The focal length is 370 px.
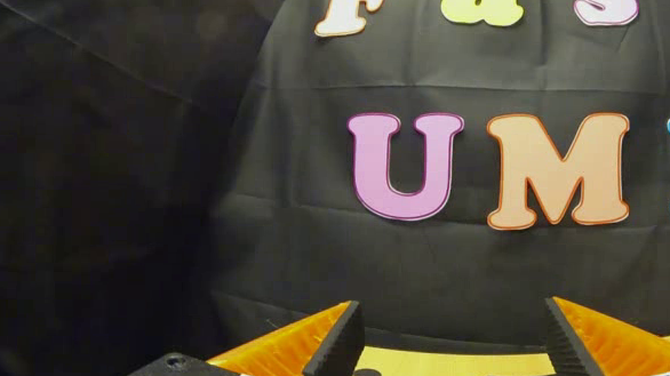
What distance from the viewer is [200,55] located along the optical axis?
771mm

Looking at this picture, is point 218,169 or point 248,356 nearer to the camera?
point 248,356

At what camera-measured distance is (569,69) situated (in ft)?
2.168

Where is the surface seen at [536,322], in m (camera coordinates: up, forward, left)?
(-0.377, 0.692, -0.425)

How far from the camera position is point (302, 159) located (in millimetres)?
995

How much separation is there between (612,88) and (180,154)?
40.19 inches

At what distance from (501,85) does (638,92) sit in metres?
0.340

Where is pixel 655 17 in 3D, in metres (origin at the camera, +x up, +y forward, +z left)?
(0.473, 0.536, -0.773)

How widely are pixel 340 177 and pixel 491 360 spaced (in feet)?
1.995

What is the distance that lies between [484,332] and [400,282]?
9.48 inches

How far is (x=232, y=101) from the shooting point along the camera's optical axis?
974 millimetres

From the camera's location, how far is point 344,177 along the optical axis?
0.930 m

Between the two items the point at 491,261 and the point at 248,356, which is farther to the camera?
the point at 491,261

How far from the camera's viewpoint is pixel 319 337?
0.130m

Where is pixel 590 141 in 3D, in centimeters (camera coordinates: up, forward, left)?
(10.1, 63.1, -54.4)

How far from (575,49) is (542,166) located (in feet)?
1.134

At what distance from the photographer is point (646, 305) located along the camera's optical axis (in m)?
0.569

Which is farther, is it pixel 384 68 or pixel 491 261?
pixel 384 68

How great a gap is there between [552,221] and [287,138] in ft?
2.396

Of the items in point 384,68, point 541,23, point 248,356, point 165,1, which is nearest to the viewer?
point 248,356

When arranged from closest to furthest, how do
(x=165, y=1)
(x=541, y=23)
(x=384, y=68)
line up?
(x=165, y=1) → (x=541, y=23) → (x=384, y=68)

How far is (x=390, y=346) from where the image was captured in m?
0.845

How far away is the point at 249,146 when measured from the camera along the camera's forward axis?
3.353ft
